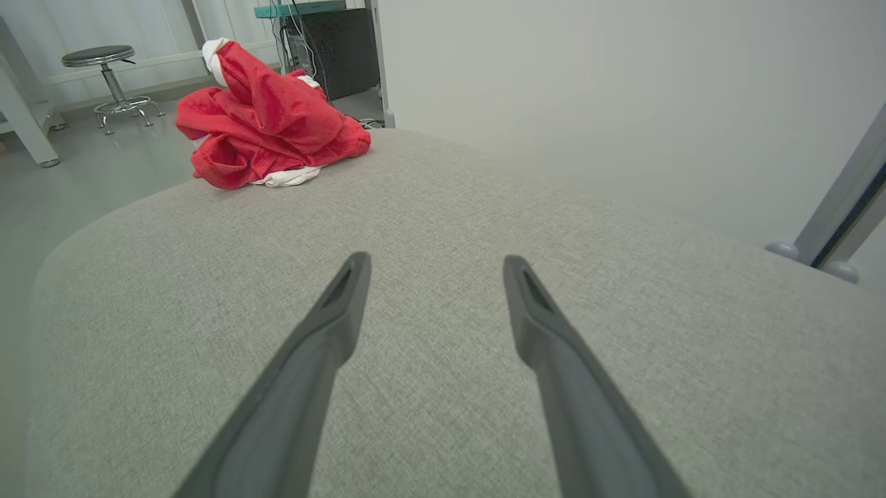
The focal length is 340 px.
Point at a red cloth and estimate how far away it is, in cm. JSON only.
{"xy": [272, 125], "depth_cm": 34.0}
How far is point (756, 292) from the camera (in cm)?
22.5
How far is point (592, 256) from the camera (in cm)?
25.6
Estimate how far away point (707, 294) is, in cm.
22.2
